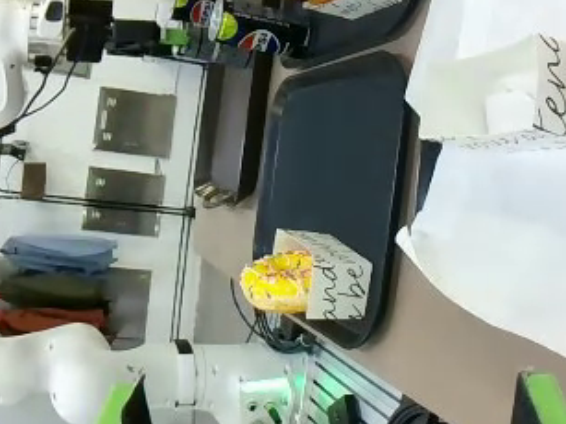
what is distance of the point at (528, 89) to the camera
Measure in feet. A rough figure will do.
Answer:
About 1 foot
How far off is the point at (185, 118) from whoever took this picture? Measure in feet. A rough figure will do.
Answer:
About 11 feet
From where this photo was taken, how far away is the point at (91, 35)? Measure in feet. A rough figure will do.
Answer:
About 3 feet
distance camera the point at (65, 128)
Measure in feet. A rough figure will do.
Answer:
About 11 feet
